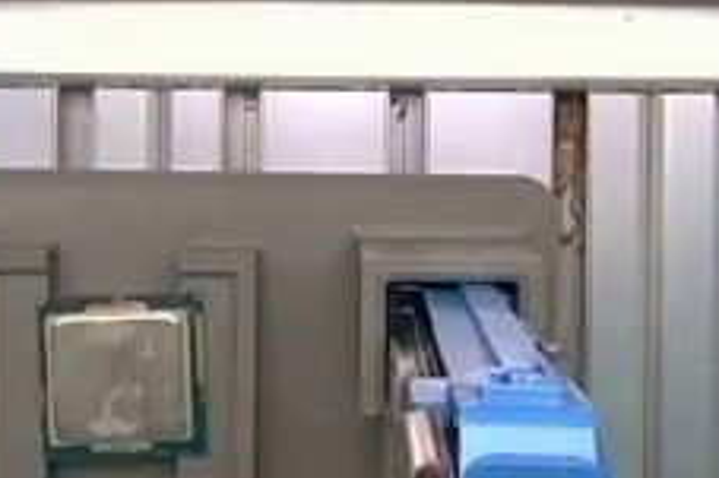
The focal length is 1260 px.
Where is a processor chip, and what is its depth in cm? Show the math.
Pixel: (121, 397)
Endpoints: (120, 298), (124, 453)
Size in the image = √((124 − 120)² + (453 − 298)²) = 155 px
True size ≈ 3.5 cm
Depth = focal length × true size ÷ size in the image = 1260 × 3.5 ÷ 155 = 28.5 cm
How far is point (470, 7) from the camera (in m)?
0.304
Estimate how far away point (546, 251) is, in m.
0.297
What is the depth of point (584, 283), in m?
0.305
